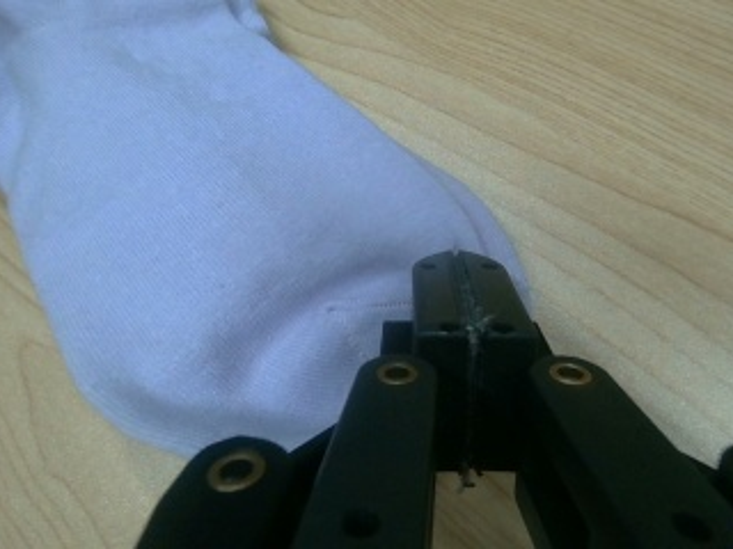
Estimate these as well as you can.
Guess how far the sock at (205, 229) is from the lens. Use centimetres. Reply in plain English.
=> Roughly 9.8 centimeters from the viewpoint.
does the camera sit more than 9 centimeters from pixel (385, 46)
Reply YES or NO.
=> YES
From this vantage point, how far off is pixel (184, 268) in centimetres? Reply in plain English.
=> I'd estimate 9.5 centimeters.
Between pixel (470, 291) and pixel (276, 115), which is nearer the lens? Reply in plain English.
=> Should be pixel (470, 291).
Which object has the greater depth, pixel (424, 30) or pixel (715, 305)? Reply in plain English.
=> It would be pixel (424, 30).
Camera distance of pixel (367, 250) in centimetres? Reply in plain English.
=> I'd estimate 9.5 centimeters.
